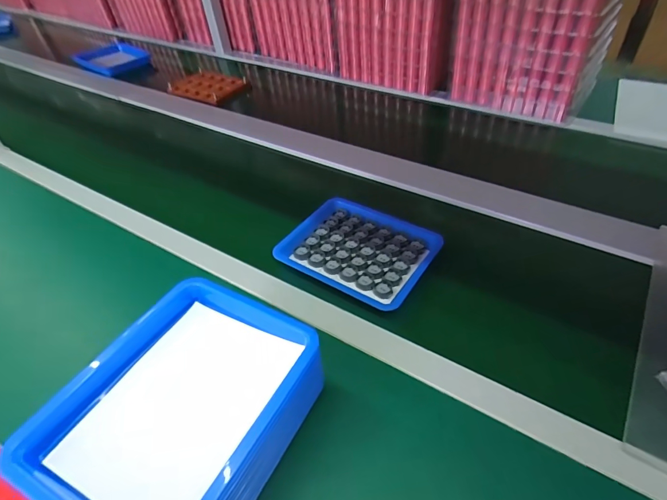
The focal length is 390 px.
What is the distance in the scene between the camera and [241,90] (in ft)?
3.77

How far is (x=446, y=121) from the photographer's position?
3.385ft

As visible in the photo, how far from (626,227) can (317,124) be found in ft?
3.22

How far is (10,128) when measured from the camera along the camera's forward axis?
1.66 meters

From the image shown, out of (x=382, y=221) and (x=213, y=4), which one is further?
(x=213, y=4)

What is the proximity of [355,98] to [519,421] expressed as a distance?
38.44 inches

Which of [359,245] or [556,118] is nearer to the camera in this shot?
[359,245]

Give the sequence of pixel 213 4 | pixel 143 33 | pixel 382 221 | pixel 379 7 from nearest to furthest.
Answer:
pixel 382 221
pixel 379 7
pixel 213 4
pixel 143 33

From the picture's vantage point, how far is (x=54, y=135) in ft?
5.57

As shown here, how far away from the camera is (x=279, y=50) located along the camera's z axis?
1.26m

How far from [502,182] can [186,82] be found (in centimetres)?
93.0

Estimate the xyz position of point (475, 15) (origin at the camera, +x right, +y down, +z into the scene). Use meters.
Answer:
(0.315, -0.516, 0.843)

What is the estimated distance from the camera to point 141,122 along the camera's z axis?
68.04 inches

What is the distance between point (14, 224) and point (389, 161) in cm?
108.3

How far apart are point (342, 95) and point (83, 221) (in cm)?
83.5

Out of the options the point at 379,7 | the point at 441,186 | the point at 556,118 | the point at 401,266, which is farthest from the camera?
the point at 441,186

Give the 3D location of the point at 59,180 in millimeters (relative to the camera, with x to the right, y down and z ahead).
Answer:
(-532, -136, 813)

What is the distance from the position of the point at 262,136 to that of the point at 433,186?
667 millimetres

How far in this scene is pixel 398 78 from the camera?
1.03 meters

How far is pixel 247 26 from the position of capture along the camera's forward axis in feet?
4.19

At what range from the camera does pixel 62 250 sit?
1.20 m

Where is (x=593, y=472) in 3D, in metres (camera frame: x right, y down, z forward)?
(0.258, 0.219, 0.370)
